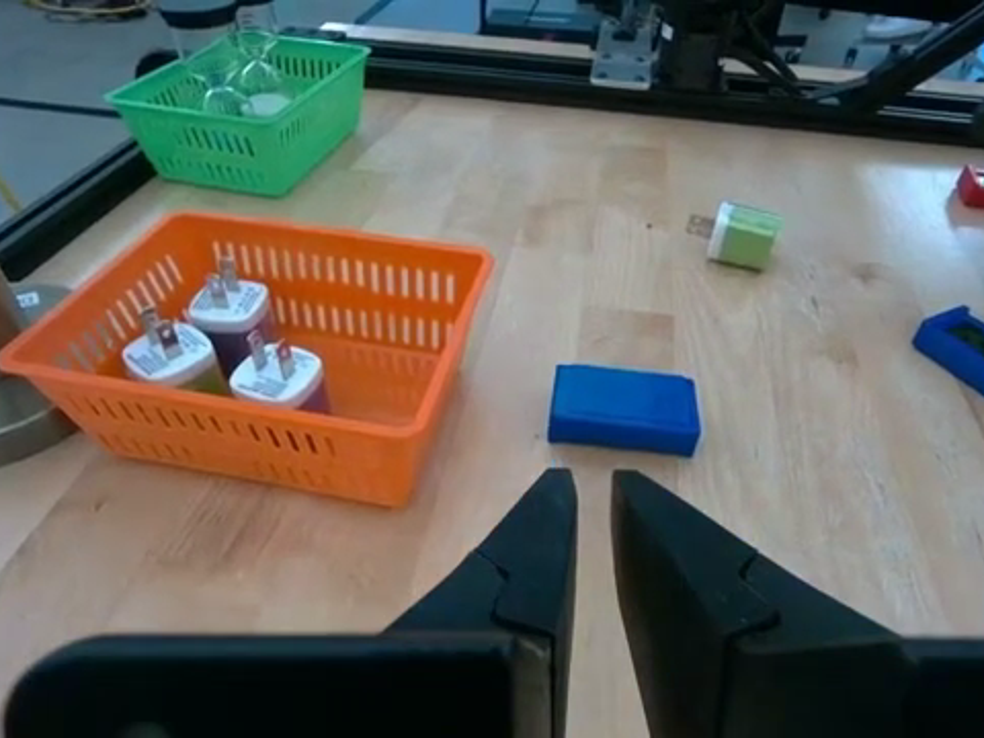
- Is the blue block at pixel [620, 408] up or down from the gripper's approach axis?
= down
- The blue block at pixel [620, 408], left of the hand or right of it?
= right
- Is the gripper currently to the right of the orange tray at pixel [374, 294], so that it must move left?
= Yes.
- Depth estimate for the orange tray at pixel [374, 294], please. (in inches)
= 11.9
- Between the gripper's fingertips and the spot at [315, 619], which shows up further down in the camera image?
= The spot at [315, 619].
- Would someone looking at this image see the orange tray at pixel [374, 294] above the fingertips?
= Yes.
